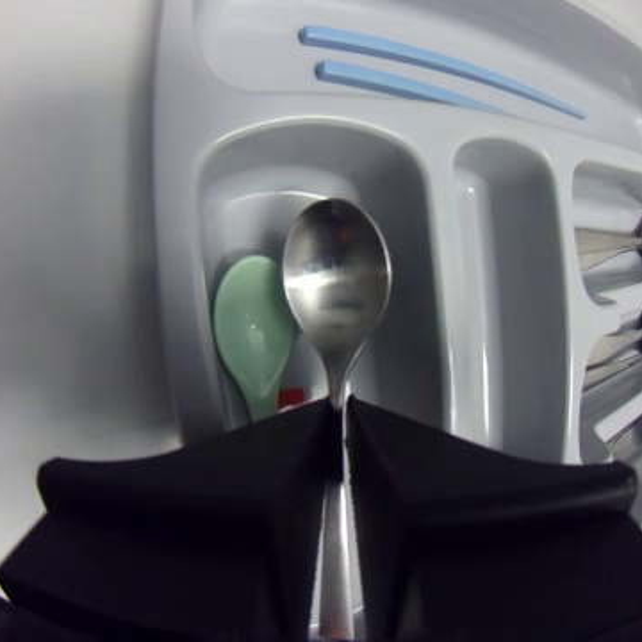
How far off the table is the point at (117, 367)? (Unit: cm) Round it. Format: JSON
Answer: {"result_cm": 0}
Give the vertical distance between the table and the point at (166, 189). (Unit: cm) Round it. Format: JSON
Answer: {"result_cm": 3}
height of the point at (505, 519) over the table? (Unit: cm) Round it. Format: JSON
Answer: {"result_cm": 10}
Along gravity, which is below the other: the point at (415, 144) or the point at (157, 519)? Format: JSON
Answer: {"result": "point at (415, 144)"}
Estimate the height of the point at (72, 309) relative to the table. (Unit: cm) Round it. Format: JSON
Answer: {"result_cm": 0}
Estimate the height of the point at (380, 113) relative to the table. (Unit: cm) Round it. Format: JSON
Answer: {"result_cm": 4}
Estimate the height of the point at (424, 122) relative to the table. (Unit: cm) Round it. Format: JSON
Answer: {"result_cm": 4}
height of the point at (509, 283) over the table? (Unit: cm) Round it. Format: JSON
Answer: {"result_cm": 2}
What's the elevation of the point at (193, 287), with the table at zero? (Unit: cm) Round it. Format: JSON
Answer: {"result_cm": 3}
